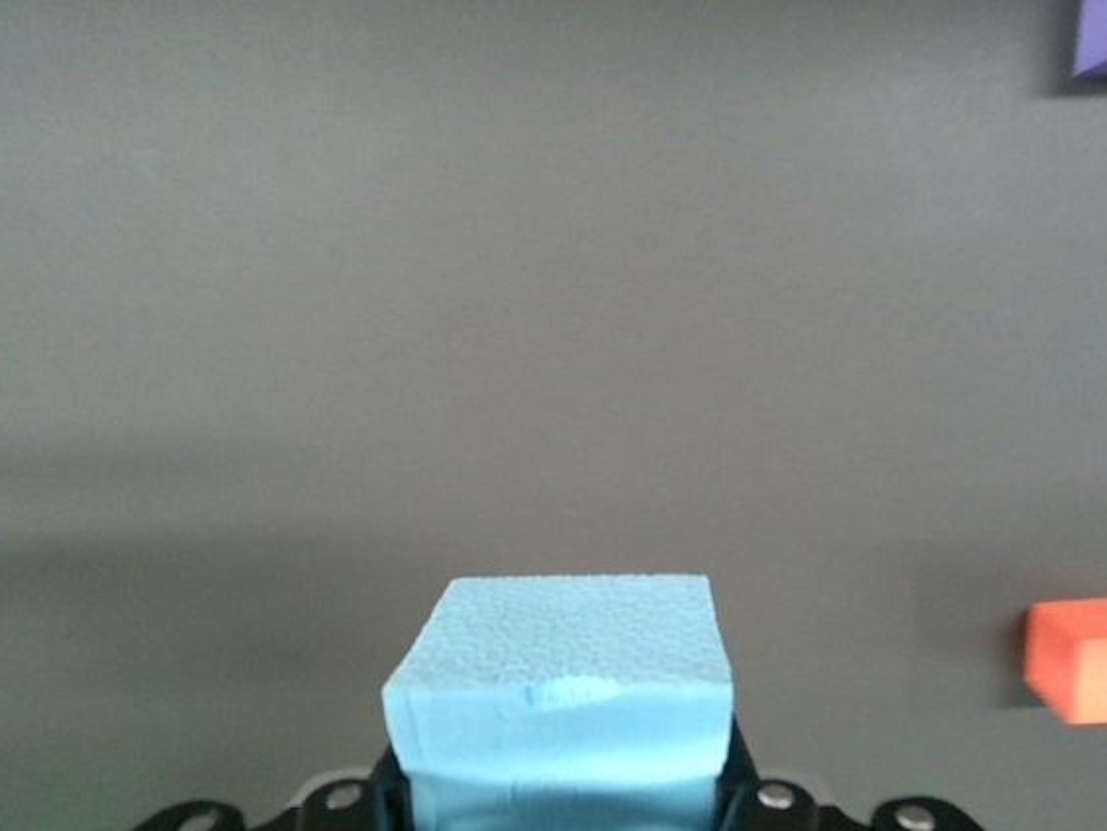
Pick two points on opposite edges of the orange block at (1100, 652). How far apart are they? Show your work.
Actual size ≈ 8.6 cm
Endpoints: (1100, 598), (1100, 722)
Size in pixels = 722 − 598 = 124 px
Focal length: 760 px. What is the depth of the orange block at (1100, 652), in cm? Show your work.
Distance = focal length × actual size ÷ size in pixels = 760 × 8.6 ÷ 124 = 52.7 cm
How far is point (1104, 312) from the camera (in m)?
0.500
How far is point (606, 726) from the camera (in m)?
0.125
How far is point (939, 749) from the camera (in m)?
0.578
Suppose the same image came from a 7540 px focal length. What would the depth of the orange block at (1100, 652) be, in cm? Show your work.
Distance = focal length × actual size ÷ size in pixels = 7540 × 8.6 ÷ 124 = 522.9 cm
